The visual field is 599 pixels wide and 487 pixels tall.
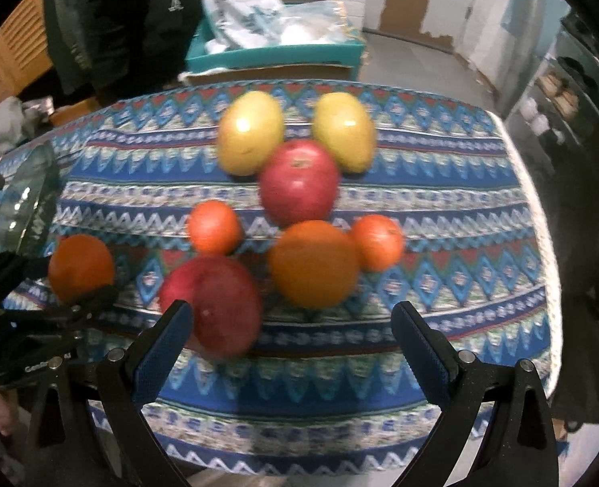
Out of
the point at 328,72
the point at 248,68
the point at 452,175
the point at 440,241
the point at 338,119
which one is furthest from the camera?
the point at 328,72

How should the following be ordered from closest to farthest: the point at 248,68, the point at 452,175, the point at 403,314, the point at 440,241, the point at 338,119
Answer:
the point at 403,314, the point at 338,119, the point at 440,241, the point at 452,175, the point at 248,68

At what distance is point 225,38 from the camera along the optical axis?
0.378m

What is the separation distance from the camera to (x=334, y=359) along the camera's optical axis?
172mm

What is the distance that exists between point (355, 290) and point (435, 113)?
25.0cm

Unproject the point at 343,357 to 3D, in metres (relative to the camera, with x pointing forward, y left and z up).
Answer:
(0.173, -0.034, -0.086)

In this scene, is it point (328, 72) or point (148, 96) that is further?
point (328, 72)

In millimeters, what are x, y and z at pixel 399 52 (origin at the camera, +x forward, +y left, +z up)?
(997, -572, 1061)

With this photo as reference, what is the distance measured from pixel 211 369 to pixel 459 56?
1.981 meters

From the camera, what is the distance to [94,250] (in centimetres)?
14.3

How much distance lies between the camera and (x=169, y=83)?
638 millimetres

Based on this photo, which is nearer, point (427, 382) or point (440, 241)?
point (427, 382)

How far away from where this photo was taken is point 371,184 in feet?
0.776

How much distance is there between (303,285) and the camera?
0.153m

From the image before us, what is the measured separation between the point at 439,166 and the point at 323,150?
0.513ft

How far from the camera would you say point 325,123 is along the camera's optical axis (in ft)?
0.649

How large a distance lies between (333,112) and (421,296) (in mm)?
179

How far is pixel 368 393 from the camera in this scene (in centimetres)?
15.7

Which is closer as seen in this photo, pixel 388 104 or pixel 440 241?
pixel 440 241

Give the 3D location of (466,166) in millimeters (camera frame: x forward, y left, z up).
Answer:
(239, -202, 90)

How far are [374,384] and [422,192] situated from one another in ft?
0.620

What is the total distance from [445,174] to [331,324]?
0.673 feet

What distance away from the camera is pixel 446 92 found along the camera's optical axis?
2.892ft
